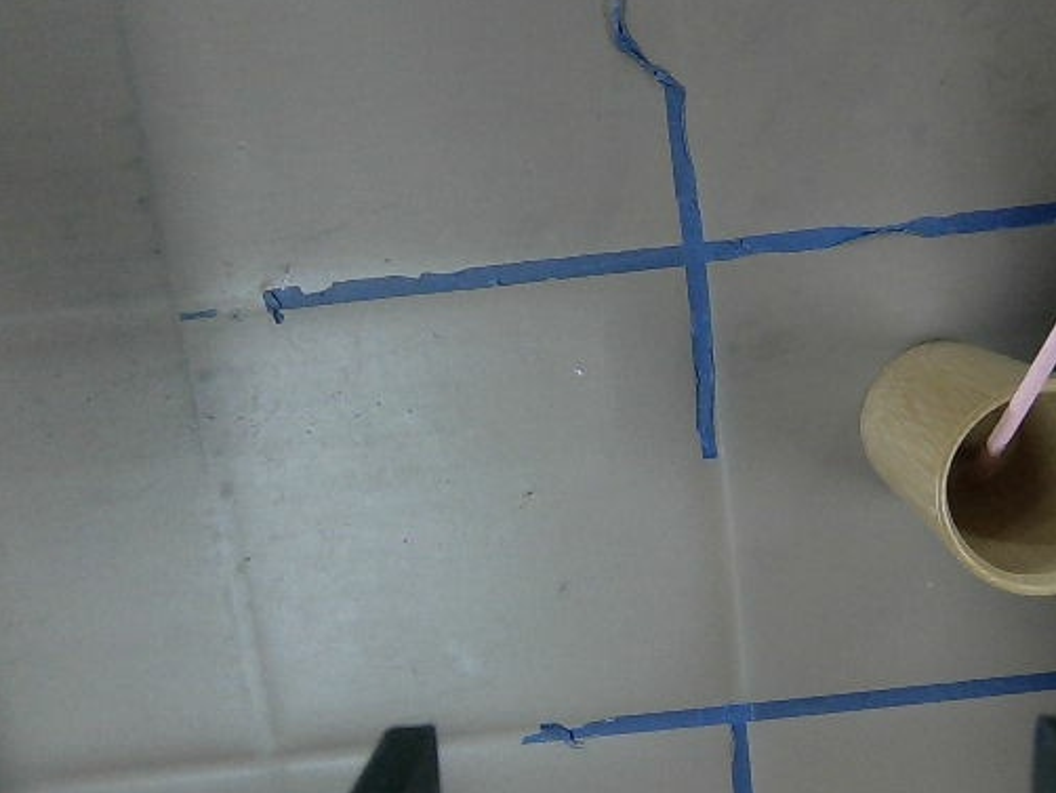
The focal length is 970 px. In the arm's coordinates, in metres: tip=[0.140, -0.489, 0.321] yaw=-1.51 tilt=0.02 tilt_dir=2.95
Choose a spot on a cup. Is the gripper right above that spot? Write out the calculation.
Cup: at (1044, 522)
Where the gripper would land: (688, 435)
Offset right in the picture ≈ 0.148 m
Offset up in the picture ≈ -0.027 m
Picture right, in the arm's axes = (cos(yaw), sin(yaw)) = (cos(-1.51), sin(-1.51)) = (0.061, -0.998)
Picture up, in the arm's axes = (-sin(yaw), cos(yaw)) = (0.998, 0.061)
Move = offset right * picture right + offset up * picture up = 0.148 * (0.061, -0.998) + (-0.027) * (0.998, 0.061) = (-0.018, -0.149) m
Goal = tip + move = (0.140, -0.489) + (-0.018, -0.149) = (0.122, -0.638) m
Distance to move = sqrt((-0.018)^2 + (-0.149)^2) = 0.150 m
Lined up (within 0.02 m)? 0.150 >= 0.02, so no
